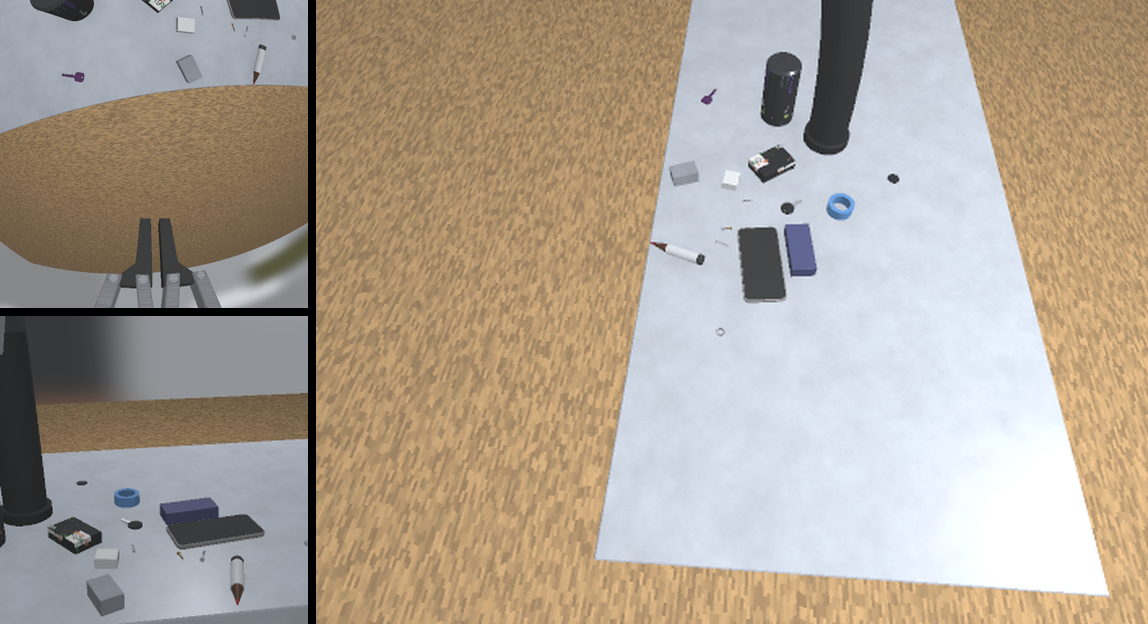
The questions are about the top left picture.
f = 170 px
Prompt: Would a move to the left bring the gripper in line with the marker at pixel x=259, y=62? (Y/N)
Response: N.

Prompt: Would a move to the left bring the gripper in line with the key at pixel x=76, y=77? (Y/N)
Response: Y.

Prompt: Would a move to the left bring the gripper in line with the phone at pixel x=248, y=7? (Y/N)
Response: N.

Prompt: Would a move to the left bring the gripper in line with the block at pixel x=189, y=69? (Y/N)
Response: N.

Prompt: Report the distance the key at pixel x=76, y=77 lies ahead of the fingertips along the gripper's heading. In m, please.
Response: Roughly 0.265 m.

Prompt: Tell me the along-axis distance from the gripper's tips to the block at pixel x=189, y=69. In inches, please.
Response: Roughly 9.9 in.

